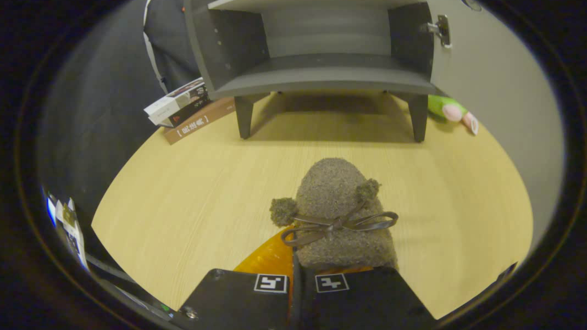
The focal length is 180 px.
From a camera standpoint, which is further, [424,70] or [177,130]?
[177,130]

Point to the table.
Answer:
(190, 194)

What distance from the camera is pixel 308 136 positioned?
0.34 meters

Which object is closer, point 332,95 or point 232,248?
point 232,248

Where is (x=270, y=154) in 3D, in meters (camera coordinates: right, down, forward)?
(-0.041, -0.022, 0.315)

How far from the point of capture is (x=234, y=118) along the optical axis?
440 mm

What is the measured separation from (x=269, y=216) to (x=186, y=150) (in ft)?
0.96

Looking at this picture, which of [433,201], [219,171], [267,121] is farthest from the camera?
[267,121]

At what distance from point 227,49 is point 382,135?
35.9 centimetres

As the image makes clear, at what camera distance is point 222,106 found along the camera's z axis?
444 millimetres

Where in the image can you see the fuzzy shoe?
[342, 216]

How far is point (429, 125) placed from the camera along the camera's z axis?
313 millimetres

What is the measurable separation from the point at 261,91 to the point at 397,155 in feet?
0.83

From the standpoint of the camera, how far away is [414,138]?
28.7 centimetres

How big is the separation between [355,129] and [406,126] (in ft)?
0.40

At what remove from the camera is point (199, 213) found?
0.751ft

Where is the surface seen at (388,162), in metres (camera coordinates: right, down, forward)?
(0.153, -0.002, 0.255)

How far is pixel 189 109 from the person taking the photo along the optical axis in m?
0.40

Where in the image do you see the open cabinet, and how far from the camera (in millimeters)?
[322, 34], 349 millimeters

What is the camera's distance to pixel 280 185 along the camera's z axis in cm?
25.6
